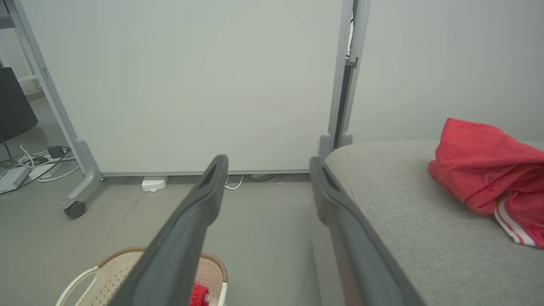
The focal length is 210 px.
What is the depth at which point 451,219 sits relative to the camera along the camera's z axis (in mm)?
252

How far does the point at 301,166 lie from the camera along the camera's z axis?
0.844 m

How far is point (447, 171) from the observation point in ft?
0.851

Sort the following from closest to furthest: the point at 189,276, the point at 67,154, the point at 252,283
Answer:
1. the point at 189,276
2. the point at 252,283
3. the point at 67,154

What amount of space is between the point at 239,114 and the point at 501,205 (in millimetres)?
663

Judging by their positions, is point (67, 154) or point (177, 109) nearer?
point (177, 109)

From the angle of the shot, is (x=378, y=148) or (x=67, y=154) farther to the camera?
(x=67, y=154)

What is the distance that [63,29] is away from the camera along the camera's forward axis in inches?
23.71

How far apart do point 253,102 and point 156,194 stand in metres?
0.561

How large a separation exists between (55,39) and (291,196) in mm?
956

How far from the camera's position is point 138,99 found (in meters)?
0.712

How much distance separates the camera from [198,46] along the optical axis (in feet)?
2.067

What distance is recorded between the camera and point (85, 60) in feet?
2.125

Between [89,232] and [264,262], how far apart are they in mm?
616

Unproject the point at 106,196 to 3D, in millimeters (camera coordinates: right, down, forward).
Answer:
(-688, 191, 852)

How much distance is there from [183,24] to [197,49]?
0.073 m

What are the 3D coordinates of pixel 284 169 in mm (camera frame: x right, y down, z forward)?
(56, 74, 850)

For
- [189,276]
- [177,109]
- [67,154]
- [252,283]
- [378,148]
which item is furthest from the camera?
[67,154]

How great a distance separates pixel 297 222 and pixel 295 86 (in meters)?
0.459

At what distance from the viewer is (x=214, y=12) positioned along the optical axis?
0.587 m

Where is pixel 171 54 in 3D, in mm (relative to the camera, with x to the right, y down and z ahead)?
(-307, -301, 641)

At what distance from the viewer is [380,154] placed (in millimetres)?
413

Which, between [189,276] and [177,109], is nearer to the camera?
[189,276]
